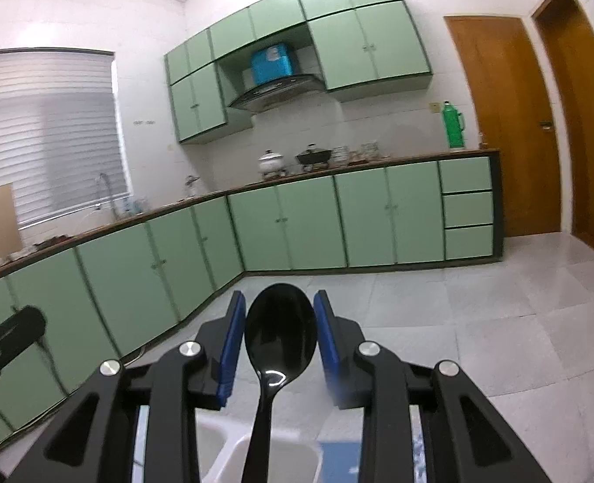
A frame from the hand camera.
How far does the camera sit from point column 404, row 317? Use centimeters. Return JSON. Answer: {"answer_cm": 131.7}
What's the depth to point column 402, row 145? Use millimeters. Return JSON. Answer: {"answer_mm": 2049}
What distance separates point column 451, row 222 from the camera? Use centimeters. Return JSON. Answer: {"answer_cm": 159.6}
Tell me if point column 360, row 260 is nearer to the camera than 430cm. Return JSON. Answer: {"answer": true}
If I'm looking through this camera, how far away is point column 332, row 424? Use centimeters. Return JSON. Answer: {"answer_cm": 77.6}
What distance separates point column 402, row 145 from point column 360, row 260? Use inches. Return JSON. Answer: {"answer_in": 41.0}
